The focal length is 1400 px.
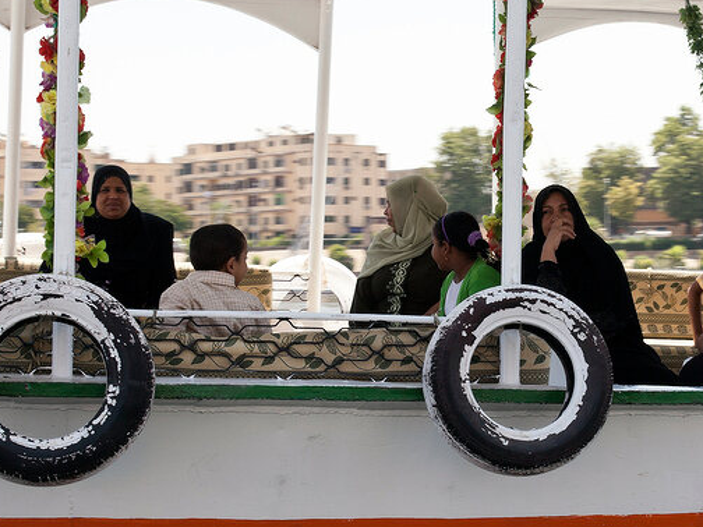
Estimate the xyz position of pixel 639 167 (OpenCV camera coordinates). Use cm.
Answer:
(867, -288, 4155)

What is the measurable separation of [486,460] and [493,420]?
218mm

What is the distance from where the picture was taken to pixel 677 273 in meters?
8.68

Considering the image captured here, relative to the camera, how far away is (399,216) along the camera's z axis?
6520mm

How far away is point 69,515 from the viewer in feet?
16.2

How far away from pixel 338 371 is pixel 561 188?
1171 mm

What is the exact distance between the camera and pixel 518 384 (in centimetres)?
501

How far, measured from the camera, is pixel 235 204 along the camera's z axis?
48846 mm

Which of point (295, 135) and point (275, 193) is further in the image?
point (275, 193)

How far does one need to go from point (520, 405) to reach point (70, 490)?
5.19 feet

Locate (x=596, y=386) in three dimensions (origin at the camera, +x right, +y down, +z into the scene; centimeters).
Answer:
(85, 43, 483)

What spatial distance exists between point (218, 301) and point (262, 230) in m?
46.0

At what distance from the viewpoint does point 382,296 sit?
6.38 m

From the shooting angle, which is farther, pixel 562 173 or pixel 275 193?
pixel 275 193

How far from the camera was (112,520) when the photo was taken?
16.2 ft

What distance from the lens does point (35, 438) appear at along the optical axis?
4.83m

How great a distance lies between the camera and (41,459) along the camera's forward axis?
4.63 m

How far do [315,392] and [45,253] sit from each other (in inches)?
55.0

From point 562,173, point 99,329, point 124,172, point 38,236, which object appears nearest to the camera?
point 99,329

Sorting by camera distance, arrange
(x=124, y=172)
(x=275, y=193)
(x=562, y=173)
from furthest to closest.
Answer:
(x=275, y=193) → (x=562, y=173) → (x=124, y=172)

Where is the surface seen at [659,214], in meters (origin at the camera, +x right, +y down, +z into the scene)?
(9.69, -1.56, 43.46)

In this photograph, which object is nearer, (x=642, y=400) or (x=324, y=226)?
(x=642, y=400)

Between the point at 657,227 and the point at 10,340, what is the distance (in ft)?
129
